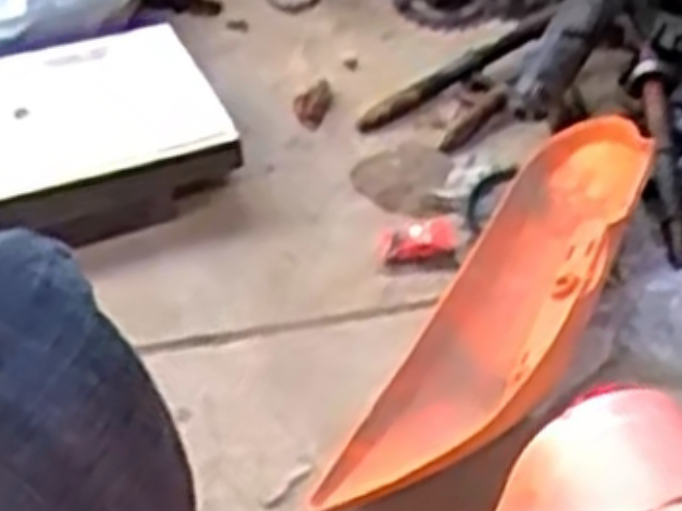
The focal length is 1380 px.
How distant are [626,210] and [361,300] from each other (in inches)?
7.43

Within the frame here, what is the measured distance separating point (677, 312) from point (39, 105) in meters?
0.48

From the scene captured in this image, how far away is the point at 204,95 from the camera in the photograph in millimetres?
1020

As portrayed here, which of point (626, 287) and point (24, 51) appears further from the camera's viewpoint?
point (24, 51)

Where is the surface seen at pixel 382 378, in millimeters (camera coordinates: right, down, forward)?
(26, 76, 866)

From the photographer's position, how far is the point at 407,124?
1.06 meters

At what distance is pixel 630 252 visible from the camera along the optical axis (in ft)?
2.94

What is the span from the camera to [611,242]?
0.87m

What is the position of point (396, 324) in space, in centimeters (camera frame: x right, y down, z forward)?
(3.6, 4.5, 91.6)

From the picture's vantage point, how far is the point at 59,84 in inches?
41.17

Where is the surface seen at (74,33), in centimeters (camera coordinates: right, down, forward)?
(-19.3, -16.3, 108.4)

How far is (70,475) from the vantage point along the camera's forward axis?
10.06 inches

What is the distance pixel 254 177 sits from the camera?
3.363ft

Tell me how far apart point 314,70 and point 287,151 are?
0.366ft

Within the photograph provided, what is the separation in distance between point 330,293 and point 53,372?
27.40 inches

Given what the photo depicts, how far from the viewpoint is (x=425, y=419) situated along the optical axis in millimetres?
817

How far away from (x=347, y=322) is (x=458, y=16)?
35.9 centimetres

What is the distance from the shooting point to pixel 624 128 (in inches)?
36.30

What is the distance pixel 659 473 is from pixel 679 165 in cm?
63.1
